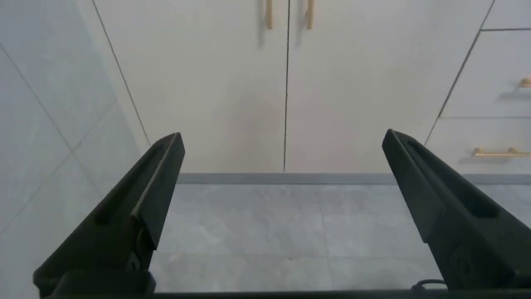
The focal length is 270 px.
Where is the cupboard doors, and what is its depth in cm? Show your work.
Position in the image: (207, 83)
Edges: (129, 86), (285, 86)
Size in the image = 285 − 129 = 156 px
Actual size ≈ 38.0 cm
Distance from the camera = focal length × actual size / size in the image = 270 × 38.0 / 156 = 65.8 cm
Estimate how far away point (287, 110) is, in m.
0.702
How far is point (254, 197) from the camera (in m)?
0.929
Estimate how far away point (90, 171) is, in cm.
59.2
